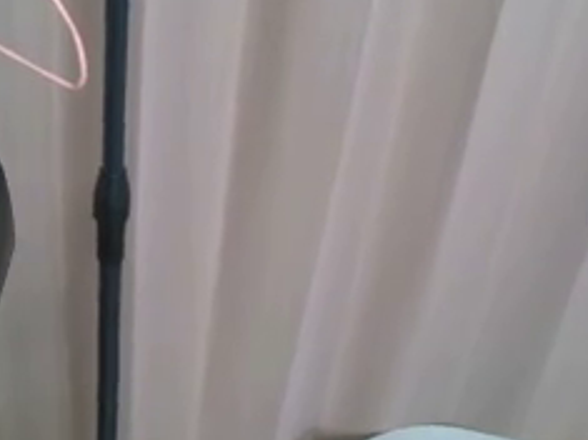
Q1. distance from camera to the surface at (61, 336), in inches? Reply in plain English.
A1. The surface at (61, 336) lies at roughly 42.9 in from the camera.

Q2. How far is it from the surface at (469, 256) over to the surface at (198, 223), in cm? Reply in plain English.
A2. As the crow flies, the surface at (469, 256) to the surface at (198, 223) is 34.3 cm.

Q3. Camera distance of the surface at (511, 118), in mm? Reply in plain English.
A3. From the lens, the surface at (511, 118) is about 943 mm away.

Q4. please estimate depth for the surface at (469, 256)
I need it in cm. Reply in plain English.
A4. The surface at (469, 256) has a depth from the camera of 105.0 cm.

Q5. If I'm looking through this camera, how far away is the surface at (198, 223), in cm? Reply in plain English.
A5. The depth of the surface at (198, 223) is 102.5 cm.

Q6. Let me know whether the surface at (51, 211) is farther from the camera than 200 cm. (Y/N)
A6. N

